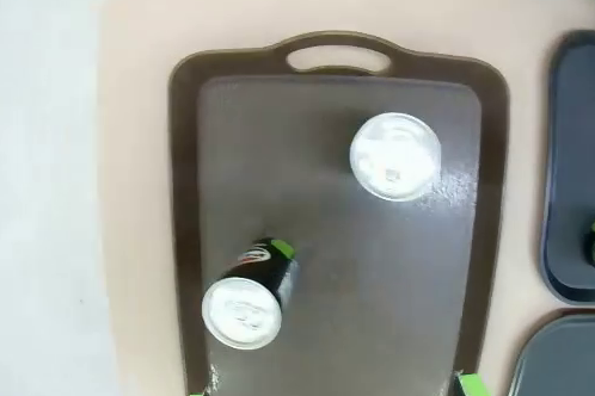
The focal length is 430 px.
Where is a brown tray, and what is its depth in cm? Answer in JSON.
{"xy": [386, 313], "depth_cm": 39.6}
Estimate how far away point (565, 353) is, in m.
0.39
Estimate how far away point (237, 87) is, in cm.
35.2
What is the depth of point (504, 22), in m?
0.31
